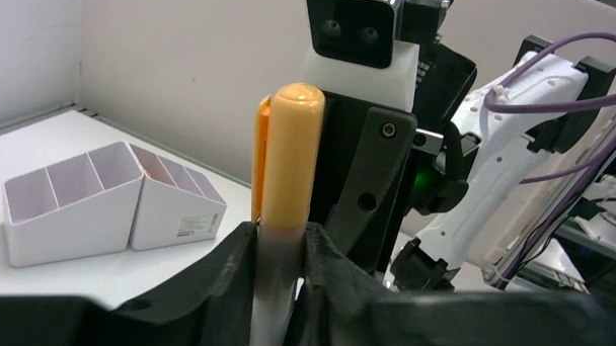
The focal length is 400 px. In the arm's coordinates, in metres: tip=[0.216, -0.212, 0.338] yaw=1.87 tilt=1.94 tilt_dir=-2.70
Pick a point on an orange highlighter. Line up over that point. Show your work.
Orange highlighter: pixel (290, 115)
Spot straight below the gripper: below the picture
Error right in the picture: about -0.014 m
Error up in the picture: about -0.024 m, after correcting for the viewing angle (in raw pixels, the point is above the landing spot)
Picture right, in the arm's axes = (cos(yaw), sin(yaw)) = (cos(1.87), sin(1.87)) = (-0.295, 0.956)
Picture up, in the arm's axes = (-sin(yaw), cos(yaw)) = (-0.956, -0.295)
Move = error right * picture right + error up * picture up = -0.014 * (-0.295, 0.956) + (-0.024) * (-0.956, -0.295) = (0.027, -0.006) m
Target = tip + move = (0.216, -0.212) + (0.027, -0.006) = (0.243, -0.218) m
Distance to move = sqrt(0.027^2 + (-0.006)^2) = 0.028 m
Lined up before moving (within 0.02 m)? 0.028 >= 0.02, so no
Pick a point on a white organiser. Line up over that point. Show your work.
White organiser: pixel (74, 208)
Spot straight below the gripper: below the picture
Error right in the picture: about -0.192 m
Error up in the picture: about 0.284 m
Picture right, in the arm's axes = (cos(yaw), sin(yaw)) = (cos(1.87), sin(1.87)) = (-0.295, 0.956)
Picture up, in the arm's axes = (-sin(yaw), cos(yaw)) = (-0.956, -0.295)
Move = error right * picture right + error up * picture up = -0.192 * (-0.295, 0.956) + 0.284 * (-0.956, -0.295) = (-0.215, -0.267) m
Target = tip + move = (0.216, -0.212) + (-0.215, -0.267) = (0.001, -0.479) m
Distance to move = sqrt((-0.215)^2 + (-0.267)^2) = 0.343 m
Lined up before moving (within 0.02 m)? 0.343 >= 0.02, so no
